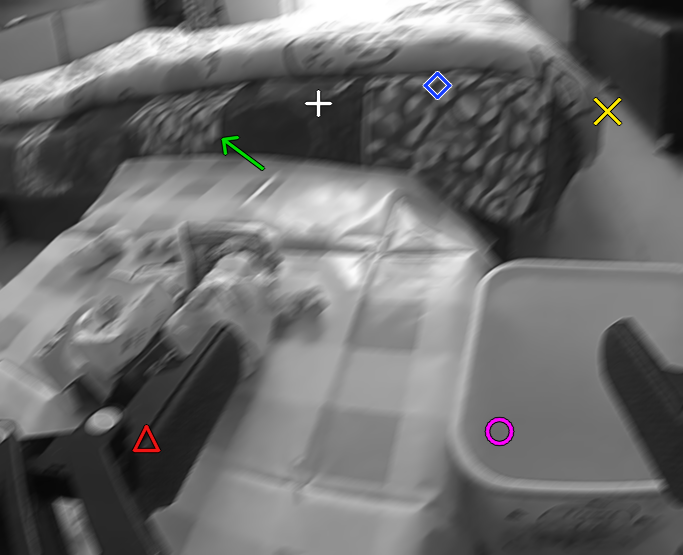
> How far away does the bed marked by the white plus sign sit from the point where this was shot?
Around 0.658m
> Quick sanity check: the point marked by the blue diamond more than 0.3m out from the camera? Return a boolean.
True
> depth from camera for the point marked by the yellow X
Around 1.342m
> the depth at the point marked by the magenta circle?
Around 0.468m
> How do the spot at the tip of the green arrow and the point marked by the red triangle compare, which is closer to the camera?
The point marked by the red triangle
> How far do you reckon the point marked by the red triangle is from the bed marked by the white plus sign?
Around 0.656m
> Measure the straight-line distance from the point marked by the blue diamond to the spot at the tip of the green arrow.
Around 0.377m
